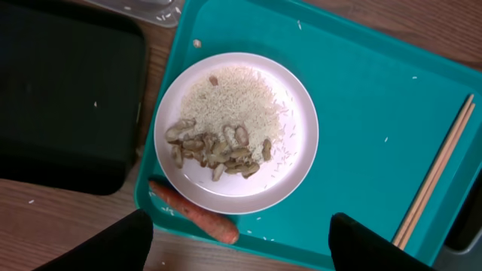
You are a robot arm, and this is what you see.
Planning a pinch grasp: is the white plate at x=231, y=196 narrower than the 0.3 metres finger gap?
yes
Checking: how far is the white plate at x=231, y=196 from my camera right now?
Approximately 0.31 metres.
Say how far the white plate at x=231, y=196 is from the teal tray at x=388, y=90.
Approximately 0.24 metres.
